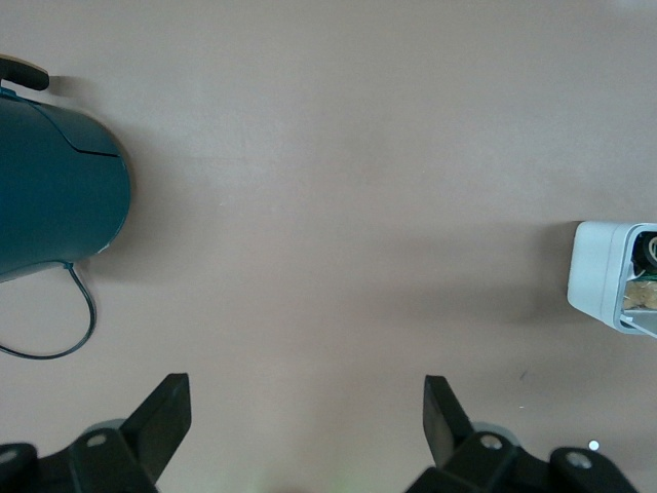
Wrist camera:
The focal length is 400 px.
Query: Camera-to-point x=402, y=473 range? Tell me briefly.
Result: Point x=402, y=473 lies at roughly 69.5cm from the camera.
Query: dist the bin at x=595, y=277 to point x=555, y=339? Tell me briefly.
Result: The bin at x=595, y=277 and point x=555, y=339 sit about 14.5cm from each other.
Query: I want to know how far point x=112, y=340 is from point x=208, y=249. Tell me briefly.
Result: Point x=208, y=249 lies at a distance from point x=112, y=340 of about 22.6cm.
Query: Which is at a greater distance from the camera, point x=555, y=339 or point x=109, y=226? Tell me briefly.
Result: Comparing point x=555, y=339 with point x=109, y=226, the object at greater depth is point x=555, y=339.
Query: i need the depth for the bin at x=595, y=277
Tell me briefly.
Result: The distance from the camera to the bin at x=595, y=277 is 56.2cm.
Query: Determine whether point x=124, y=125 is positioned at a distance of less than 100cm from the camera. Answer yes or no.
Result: Yes
